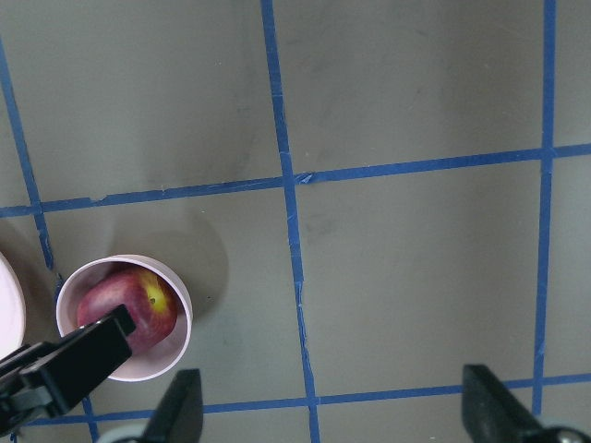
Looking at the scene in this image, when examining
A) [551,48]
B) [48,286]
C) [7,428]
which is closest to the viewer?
[7,428]

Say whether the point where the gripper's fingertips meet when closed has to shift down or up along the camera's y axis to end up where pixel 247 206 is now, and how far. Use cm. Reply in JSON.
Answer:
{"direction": "up", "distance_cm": 7.4}

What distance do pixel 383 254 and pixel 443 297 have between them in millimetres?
76

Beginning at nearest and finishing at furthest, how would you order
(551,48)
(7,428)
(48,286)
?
(7,428) < (551,48) < (48,286)

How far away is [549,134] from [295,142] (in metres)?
0.228

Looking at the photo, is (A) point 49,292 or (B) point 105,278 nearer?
(B) point 105,278

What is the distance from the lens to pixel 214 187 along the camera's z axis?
40.1 centimetres

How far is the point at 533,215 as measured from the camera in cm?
40.0

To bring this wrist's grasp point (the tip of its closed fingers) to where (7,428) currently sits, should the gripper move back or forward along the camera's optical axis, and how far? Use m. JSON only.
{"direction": "forward", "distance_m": 0.059}

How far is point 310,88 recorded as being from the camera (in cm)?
37.7

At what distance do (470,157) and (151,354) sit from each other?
0.349m

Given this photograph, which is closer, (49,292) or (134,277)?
(134,277)

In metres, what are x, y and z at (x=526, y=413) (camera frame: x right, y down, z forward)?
(0.061, 0.051, 0.114)

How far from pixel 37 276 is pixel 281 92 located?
30.2cm

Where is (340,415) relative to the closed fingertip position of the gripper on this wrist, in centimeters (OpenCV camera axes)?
(3.5, 15.0, 30.0)

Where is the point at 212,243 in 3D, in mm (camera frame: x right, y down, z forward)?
(-81, 20, 415)

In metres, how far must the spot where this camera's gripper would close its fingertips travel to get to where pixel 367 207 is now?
0.258

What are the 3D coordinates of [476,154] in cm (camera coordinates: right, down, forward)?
(16.2, -6.2, 38.8)

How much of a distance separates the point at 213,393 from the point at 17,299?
8.44 inches

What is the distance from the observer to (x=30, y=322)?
0.441 meters

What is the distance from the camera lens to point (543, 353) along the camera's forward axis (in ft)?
1.432

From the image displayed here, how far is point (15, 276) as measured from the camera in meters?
0.407

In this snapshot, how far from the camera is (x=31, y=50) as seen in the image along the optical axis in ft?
1.229

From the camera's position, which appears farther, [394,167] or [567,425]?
[567,425]

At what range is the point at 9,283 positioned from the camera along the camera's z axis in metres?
0.422

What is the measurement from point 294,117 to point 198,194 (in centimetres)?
11.4

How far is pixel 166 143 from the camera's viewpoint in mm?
392
